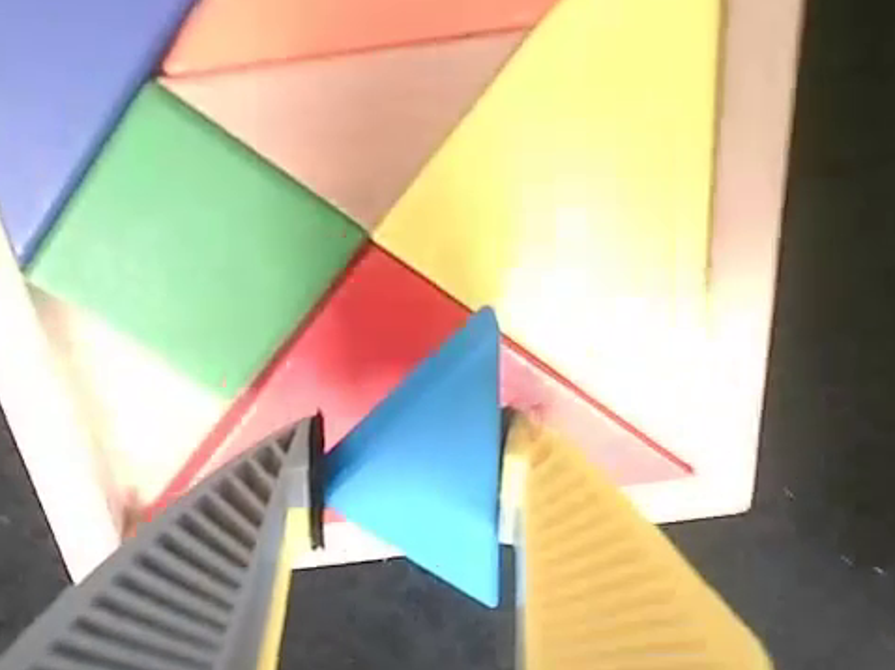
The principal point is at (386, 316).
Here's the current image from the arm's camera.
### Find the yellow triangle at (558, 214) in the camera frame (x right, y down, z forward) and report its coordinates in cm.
[2.6, -1.6, 12.8]

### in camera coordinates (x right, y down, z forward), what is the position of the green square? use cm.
[-2.9, -1.1, 12.9]

